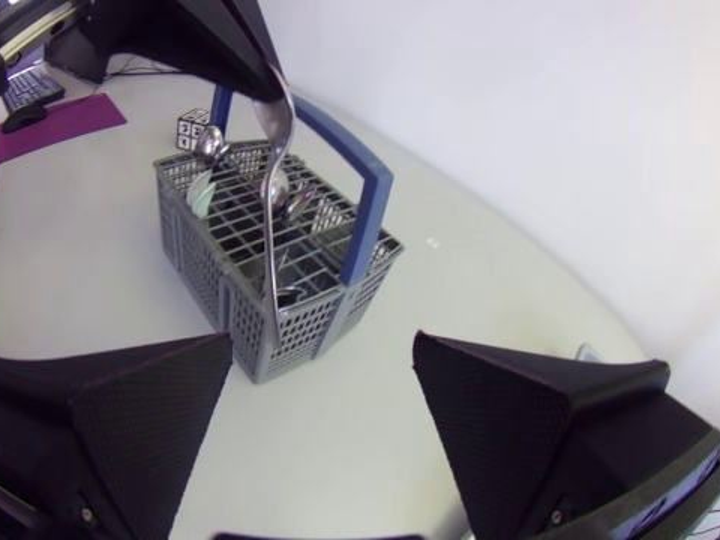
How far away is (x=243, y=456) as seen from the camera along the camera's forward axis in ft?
0.788

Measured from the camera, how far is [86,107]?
530 millimetres

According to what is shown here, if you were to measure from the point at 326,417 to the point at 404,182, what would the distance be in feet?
1.657

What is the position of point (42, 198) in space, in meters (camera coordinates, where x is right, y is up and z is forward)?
(-0.461, 0.099, 0.329)

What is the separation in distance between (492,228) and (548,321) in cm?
23.3

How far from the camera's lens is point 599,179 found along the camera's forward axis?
55.4cm

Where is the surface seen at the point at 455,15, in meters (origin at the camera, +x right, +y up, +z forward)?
(0.227, 0.553, 0.578)

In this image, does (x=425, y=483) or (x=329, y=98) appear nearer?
(x=425, y=483)

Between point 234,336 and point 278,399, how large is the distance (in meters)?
0.071

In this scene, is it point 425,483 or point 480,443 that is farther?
point 425,483

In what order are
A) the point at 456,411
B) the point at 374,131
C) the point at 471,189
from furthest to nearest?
1. the point at 374,131
2. the point at 471,189
3. the point at 456,411

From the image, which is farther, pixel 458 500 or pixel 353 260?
pixel 458 500

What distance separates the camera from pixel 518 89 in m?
0.583

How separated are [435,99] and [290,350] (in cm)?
67.7

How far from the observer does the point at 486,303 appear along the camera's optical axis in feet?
1.576

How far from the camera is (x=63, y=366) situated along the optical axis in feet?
0.144

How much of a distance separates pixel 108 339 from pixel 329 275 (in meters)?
0.227

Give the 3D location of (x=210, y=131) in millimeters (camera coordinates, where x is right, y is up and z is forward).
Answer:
(-144, 135, 290)

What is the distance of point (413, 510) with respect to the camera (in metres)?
0.247

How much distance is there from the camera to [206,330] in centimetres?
30.9

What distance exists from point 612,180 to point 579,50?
0.877 ft

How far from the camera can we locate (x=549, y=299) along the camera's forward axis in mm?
547

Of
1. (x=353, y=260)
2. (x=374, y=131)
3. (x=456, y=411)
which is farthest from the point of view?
(x=374, y=131)
